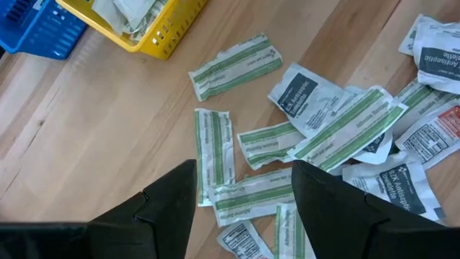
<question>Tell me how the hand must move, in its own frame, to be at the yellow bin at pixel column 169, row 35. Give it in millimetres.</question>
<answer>left: 58; up: 57; forward: 149</answer>
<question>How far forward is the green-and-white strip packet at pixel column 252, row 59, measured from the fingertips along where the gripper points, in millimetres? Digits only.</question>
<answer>142</answer>
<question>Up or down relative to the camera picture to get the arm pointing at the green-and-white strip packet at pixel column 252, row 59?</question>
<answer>up</answer>
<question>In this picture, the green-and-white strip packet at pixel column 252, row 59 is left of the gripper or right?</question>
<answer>right</answer>
